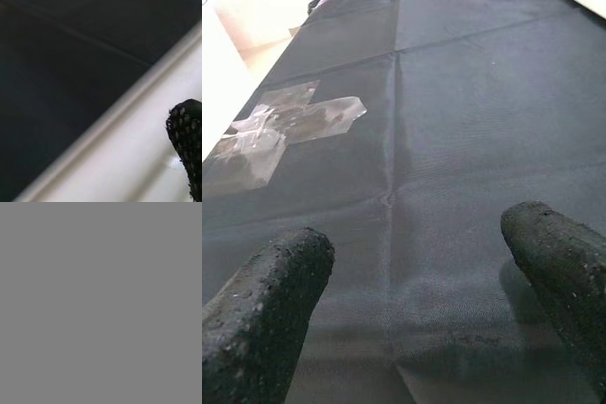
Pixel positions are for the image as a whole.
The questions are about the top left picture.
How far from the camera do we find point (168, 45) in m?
0.317

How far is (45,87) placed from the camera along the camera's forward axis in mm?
252

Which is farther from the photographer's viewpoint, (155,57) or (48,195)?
(155,57)

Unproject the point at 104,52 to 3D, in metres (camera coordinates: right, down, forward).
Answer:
(0.003, -0.050, 0.300)

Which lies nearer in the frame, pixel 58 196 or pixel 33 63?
pixel 58 196

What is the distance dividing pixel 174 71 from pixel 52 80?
105mm

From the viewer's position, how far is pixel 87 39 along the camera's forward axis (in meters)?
0.314

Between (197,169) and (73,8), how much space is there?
31.7 cm

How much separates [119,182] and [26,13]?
10.53 inches

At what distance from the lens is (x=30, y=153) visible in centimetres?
19.8

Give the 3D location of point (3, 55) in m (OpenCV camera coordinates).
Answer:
(-0.099, -0.046, 0.280)

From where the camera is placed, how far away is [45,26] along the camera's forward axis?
32.9 centimetres

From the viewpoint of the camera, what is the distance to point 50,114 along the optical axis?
22.8cm

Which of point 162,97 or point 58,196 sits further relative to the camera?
point 162,97

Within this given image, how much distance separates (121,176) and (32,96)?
0.390 feet

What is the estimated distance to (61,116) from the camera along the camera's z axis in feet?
0.750

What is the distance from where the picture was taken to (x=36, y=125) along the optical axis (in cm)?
21.8
